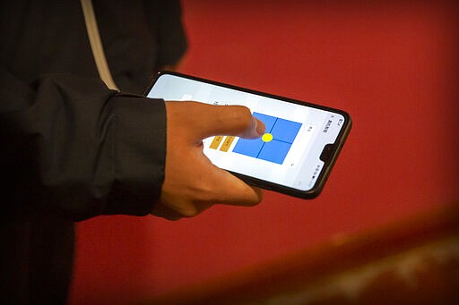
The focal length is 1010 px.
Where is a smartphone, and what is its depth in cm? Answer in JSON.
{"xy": [281, 141], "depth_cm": 76.6}
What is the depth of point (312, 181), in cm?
73.4
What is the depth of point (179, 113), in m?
0.683
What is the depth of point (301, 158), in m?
0.753
